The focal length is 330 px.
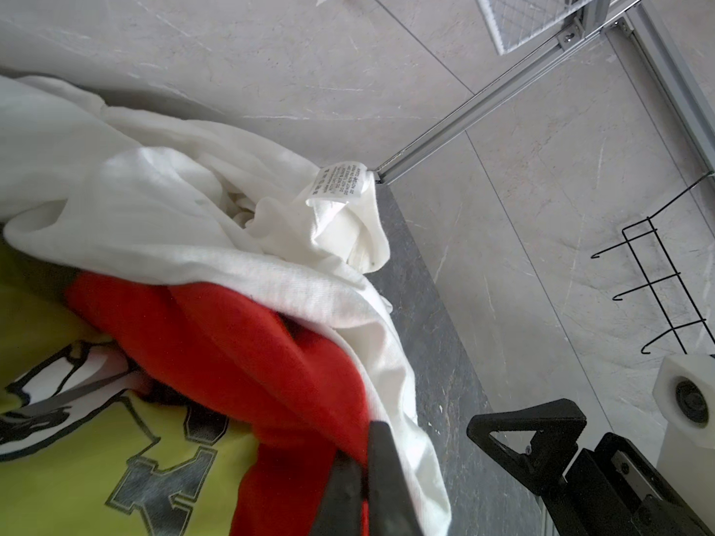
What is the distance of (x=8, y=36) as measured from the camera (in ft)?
0.617

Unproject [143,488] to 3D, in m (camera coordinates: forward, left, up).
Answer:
(0.133, 0.083, -0.080)

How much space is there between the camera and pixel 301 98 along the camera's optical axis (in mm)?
364

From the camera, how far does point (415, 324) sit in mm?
571

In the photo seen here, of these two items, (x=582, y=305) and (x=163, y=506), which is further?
(x=582, y=305)

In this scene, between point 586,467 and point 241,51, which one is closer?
point 586,467

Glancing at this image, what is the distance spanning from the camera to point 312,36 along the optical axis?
0.949 ft

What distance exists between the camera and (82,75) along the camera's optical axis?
8.97 inches

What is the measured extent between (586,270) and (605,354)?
0.493 ft

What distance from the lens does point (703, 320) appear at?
1.667ft

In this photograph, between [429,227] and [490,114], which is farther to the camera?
[429,227]

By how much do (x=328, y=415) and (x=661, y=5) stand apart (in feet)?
2.422

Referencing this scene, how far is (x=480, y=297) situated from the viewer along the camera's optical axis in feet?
2.321

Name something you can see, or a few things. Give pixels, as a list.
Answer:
- cloth [253,345]

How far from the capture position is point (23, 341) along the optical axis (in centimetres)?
13.0

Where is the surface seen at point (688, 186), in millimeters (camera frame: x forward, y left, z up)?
(498, -520, 119)

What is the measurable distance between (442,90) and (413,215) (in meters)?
0.283

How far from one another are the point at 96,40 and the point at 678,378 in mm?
380
